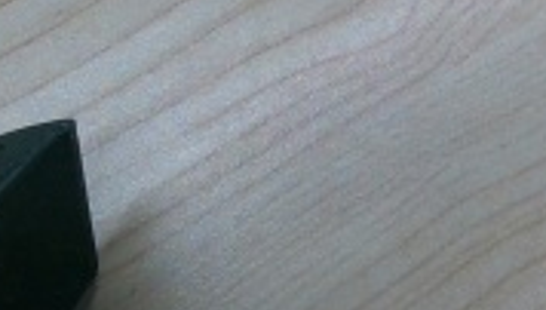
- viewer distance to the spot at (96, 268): 4.1 inches
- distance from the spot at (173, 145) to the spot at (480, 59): 2.1 inches
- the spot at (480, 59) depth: 4.3 inches
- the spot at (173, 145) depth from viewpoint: 4.4 inches
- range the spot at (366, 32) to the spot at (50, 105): 2.2 inches
